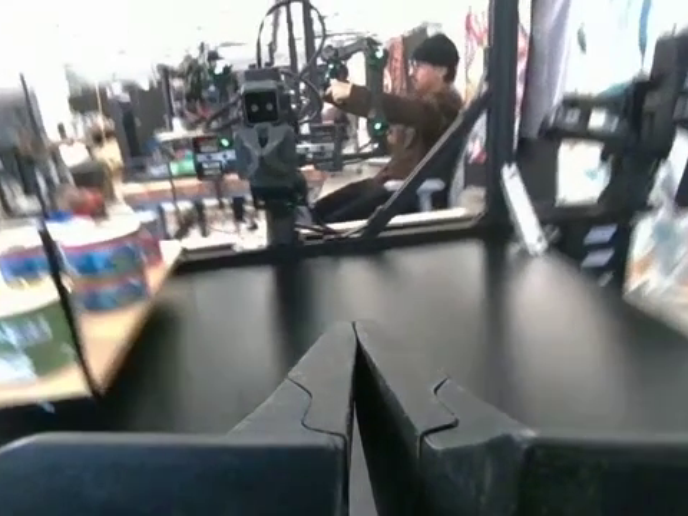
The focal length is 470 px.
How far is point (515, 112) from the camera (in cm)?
70.4
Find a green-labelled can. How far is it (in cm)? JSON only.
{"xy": [16, 321], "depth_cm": 36.2}
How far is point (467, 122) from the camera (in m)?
0.720
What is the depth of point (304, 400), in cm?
6.7
